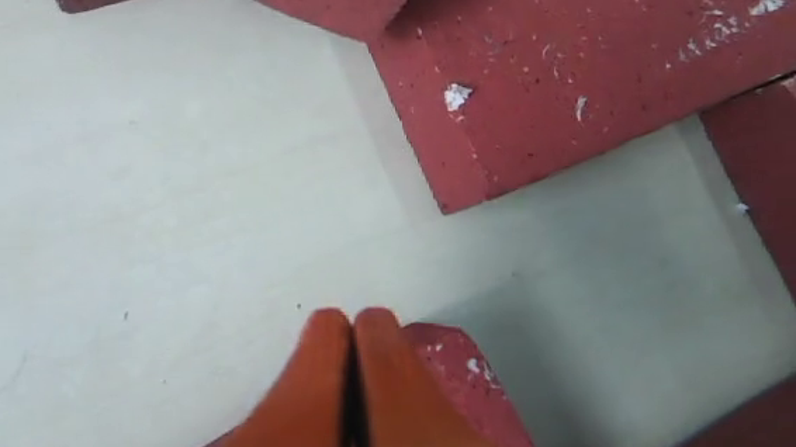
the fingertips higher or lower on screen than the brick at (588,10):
Lower.
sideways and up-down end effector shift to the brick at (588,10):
Right by 0.085 meters / up by 0.041 meters.
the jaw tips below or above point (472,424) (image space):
Above.
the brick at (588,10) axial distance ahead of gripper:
0.153 meters.
